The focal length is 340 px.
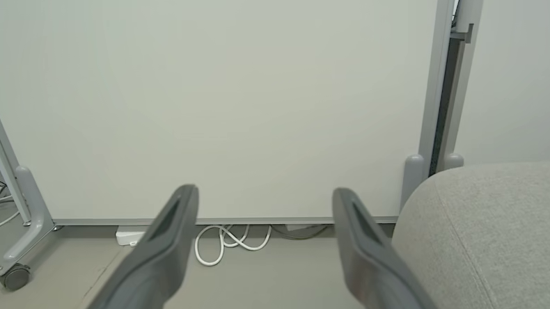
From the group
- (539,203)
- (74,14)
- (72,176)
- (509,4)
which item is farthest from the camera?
(72,176)

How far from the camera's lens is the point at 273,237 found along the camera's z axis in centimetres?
89.4

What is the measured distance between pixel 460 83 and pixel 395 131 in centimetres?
14.8

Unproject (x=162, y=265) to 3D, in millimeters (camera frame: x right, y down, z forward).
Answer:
(-26, 26, 76)

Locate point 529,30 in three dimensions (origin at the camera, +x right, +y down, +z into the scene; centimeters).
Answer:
(45.3, -22.1, 61.4)

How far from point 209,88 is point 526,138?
66.0cm

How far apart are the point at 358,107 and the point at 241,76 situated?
24.7cm

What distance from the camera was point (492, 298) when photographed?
0.27m

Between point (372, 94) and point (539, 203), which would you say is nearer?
point (539, 203)

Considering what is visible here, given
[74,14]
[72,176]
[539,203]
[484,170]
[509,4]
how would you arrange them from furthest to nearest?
[72,176]
[74,14]
[509,4]
[484,170]
[539,203]

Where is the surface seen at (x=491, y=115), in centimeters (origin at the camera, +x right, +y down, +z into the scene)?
(43.3, -7.7, 68.6)

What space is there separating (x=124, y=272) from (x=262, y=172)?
713 millimetres

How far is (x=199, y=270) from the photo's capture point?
2.614ft

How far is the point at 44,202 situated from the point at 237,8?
0.72m

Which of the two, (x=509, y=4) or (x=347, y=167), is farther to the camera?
(x=347, y=167)

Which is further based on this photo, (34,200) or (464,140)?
(34,200)

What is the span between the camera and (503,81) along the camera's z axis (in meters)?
0.66

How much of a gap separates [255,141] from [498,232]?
51.0 cm

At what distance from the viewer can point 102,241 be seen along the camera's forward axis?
3.045 ft

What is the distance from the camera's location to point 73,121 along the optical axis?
30.44 inches

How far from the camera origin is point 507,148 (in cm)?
71.1

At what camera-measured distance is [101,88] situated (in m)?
0.73

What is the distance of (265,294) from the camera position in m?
0.72
